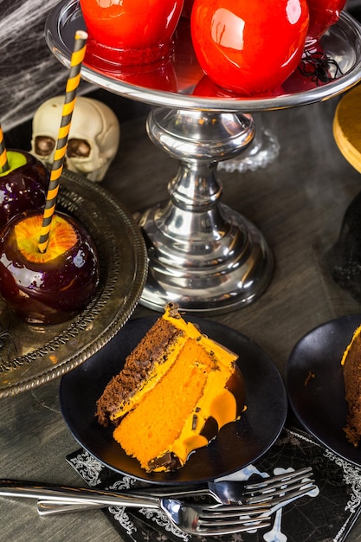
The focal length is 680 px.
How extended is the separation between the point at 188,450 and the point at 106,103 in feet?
2.08

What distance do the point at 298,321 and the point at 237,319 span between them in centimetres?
7

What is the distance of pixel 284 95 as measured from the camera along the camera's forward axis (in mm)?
624

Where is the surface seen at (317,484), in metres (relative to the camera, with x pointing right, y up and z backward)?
(0.13, -0.20, -0.63)

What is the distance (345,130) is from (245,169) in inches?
11.9

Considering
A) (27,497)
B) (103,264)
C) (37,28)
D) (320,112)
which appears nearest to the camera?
(27,497)

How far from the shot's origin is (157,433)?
624 millimetres

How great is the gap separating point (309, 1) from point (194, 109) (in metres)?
0.21

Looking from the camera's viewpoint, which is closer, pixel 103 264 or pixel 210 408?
pixel 210 408

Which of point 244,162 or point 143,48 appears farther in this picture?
point 244,162

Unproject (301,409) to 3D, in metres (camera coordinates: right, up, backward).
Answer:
(0.12, -0.14, -0.67)

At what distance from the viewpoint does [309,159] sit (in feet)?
3.58

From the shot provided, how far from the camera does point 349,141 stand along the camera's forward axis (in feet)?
2.45

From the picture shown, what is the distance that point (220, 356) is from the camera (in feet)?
2.08

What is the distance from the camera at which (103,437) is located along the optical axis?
62cm

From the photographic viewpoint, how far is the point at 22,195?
726 mm

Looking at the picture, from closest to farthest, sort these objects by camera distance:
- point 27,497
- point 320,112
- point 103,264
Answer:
point 27,497, point 103,264, point 320,112

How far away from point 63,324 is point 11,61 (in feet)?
1.38

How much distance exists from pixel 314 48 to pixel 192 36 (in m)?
0.17

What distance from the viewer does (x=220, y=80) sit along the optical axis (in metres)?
0.64

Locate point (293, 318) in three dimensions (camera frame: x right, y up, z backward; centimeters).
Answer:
(14, -6, -82)

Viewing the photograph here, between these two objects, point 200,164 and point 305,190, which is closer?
point 200,164

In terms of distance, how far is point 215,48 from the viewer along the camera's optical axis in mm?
608
